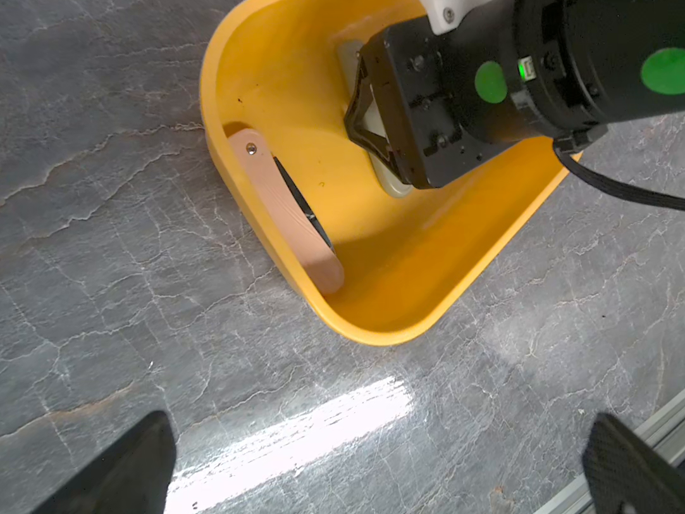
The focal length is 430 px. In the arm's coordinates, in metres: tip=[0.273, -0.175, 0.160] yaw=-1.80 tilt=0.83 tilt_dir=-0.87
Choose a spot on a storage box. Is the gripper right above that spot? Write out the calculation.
Storage box: pixel (381, 328)
Going straight down, the gripper lands at: (213, 343)
Gap right in the picture ≈ 0.062 m
Gap up in the picture ≈ 0.009 m
Picture right, in the arm's axes = (cos(yaw), sin(yaw)) = (cos(-1.80), sin(-1.80)) = (-0.227, -0.974)
Picture up, in the arm's axes = (-sin(yaw), cos(yaw)) = (0.974, -0.227)
Move = gap right × picture right + gap up × picture up = 0.062 × (-0.227, -0.974) + 0.009 × (0.974, -0.227) = (-0.005, -0.062) m
New position = tip + move = (0.273, -0.175) + (-0.005, -0.062) = (0.268, -0.237) m
Length of the move = √((-0.005)² + (-0.062)²) = 0.062 m
Lined up (within 0.02 m)? 0.062 ≥ 0.02, so no
